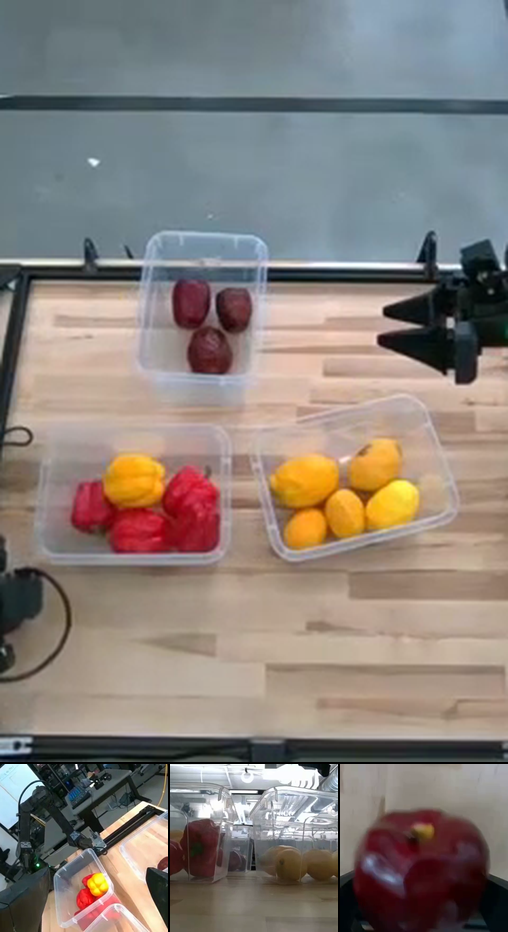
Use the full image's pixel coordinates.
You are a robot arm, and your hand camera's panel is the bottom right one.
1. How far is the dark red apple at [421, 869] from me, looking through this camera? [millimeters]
approximately 63 mm
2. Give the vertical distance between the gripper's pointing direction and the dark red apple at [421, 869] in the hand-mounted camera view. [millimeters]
26 mm up
